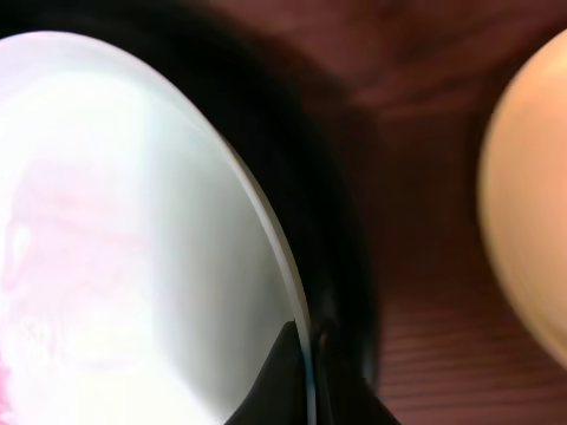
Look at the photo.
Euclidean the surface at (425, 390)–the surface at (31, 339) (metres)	0.162
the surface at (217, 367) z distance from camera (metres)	0.116
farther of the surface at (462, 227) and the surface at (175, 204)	surface at (462, 227)
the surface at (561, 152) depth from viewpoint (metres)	0.171
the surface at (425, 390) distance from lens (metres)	0.173
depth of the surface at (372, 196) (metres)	0.185
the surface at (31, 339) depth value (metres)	0.138
